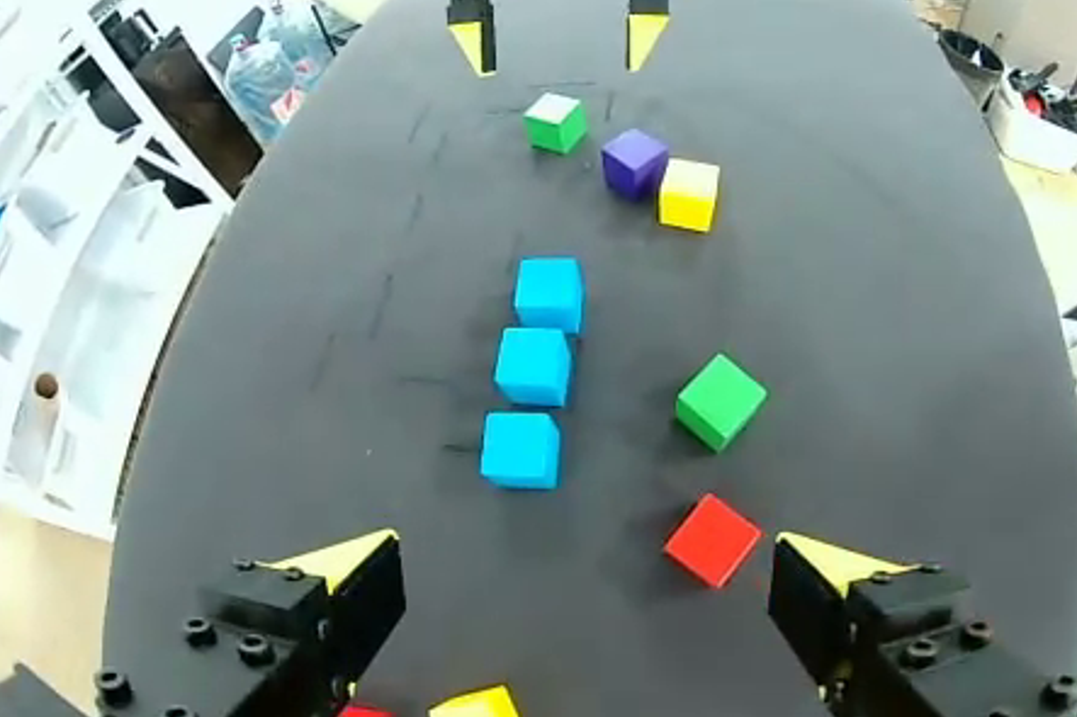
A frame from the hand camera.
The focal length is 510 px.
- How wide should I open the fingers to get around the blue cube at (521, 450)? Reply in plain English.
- To fit around the blue cube at (521, 450), the fingers should spread 1.4 inches.
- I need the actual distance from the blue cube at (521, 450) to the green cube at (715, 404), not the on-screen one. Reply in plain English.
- The actual distance between the blue cube at (521, 450) and the green cube at (715, 404) is close to 3.6 inches.
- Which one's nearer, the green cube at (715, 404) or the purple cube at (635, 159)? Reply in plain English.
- Depth-wise, of the green cube at (715, 404) and the purple cube at (635, 159), the nearer is the green cube.
